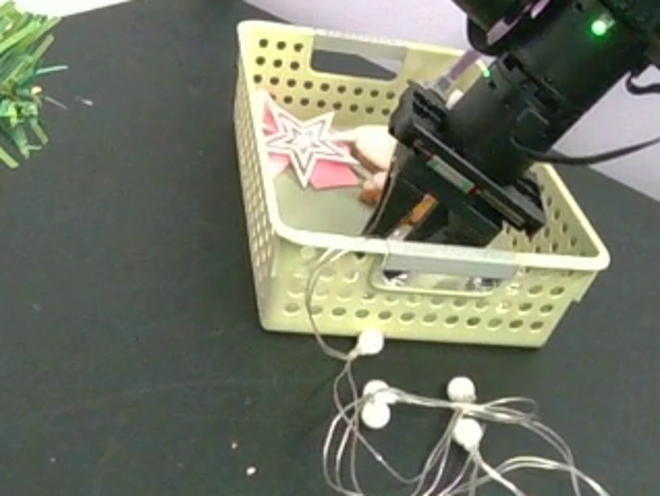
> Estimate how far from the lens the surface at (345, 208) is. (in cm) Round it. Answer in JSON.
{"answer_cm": 62}
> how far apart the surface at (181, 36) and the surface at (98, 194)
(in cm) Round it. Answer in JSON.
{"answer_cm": 30}
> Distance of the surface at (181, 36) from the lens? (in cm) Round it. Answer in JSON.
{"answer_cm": 81}
